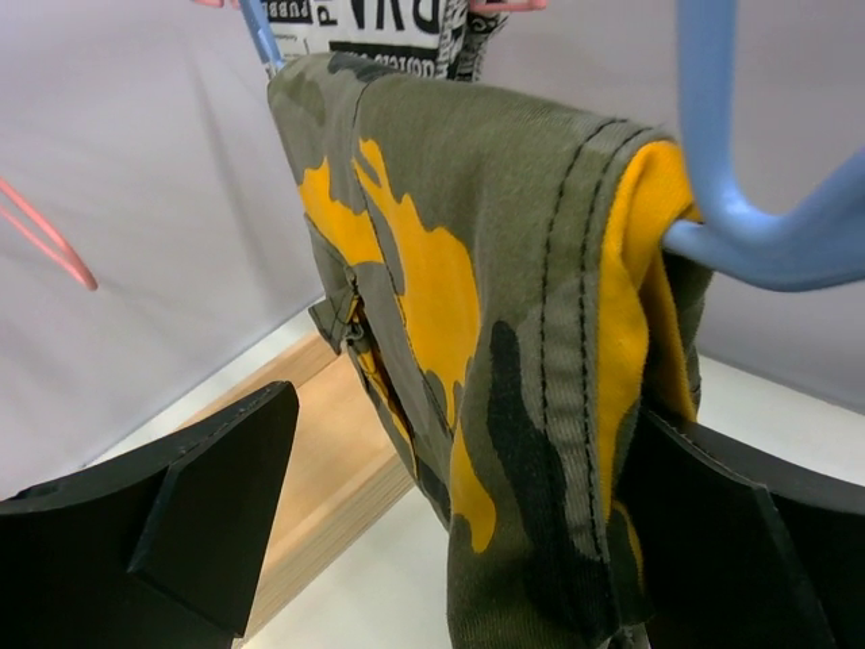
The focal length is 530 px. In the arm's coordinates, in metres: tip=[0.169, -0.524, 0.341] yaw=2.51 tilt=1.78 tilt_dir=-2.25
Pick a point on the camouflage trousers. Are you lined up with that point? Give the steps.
Camouflage trousers: pixel (460, 311)
Going straight down, the gripper lands at: (442, 393)
Gap right in the picture ≈ 0.011 m
Gap up in the picture ≈ -0.003 m
Picture right, in the arm's axes = (cos(yaw), sin(yaw)) = (cos(2.51), sin(2.51)) = (-0.807, 0.590)
Picture up, in the arm's axes = (-sin(yaw), cos(yaw)) = (-0.590, -0.807)
Move = gap right · picture right + gap up · picture up = 0.011 · (-0.807, 0.590) + (-0.003) · (-0.590, -0.807) = (-0.007, 0.009) m
Goal = tip + move = (0.169, -0.524) + (-0.007, 0.009) = (0.162, -0.515) m
Length of the move = √((-0.007)² + 0.009²) = 0.011 m
Lined up (within 0.02 m)? 0.011 < 0.02, so yes
